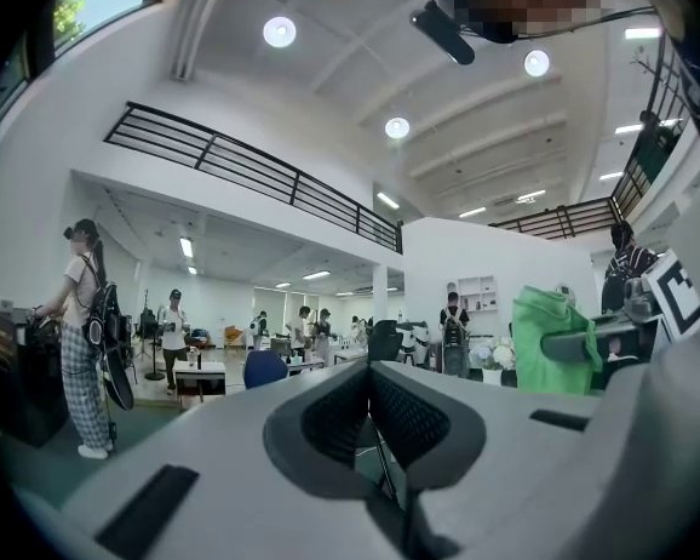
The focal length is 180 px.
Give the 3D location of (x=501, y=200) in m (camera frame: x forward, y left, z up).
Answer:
(5.538, -6.063, 3.162)

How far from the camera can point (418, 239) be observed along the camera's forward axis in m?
4.211

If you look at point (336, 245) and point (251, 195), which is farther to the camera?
point (336, 245)

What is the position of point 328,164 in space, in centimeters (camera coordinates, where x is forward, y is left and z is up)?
(346.4, 47.9, 245.4)

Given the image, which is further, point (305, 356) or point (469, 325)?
point (469, 325)

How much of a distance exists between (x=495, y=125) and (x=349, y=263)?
5.601 m

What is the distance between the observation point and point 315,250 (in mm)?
3565

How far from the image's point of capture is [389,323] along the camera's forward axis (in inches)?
72.63

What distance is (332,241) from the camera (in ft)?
9.847

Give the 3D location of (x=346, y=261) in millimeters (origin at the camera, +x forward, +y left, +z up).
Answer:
(4344, 75, 451)

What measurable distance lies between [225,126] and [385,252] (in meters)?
3.835

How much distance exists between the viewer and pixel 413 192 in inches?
216.38

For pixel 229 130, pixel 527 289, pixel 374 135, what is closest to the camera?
pixel 527 289

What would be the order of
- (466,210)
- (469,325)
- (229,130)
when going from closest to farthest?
(229,130), (469,325), (466,210)

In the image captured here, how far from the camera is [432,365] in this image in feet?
9.517

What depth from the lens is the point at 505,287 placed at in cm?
263.3

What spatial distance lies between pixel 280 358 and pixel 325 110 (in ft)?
16.089

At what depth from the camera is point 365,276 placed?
5731 mm

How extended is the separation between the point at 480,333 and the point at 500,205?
6323 mm

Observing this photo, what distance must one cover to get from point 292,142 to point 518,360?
4062 mm

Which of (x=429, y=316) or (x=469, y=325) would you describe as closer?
(x=469, y=325)

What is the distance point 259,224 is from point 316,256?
6.212 feet

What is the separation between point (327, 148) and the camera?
3.480m
